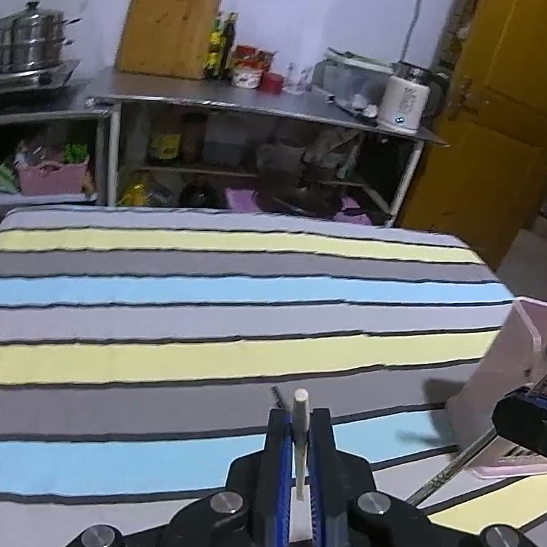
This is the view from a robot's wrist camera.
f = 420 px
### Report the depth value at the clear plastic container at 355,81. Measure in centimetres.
134.4 cm

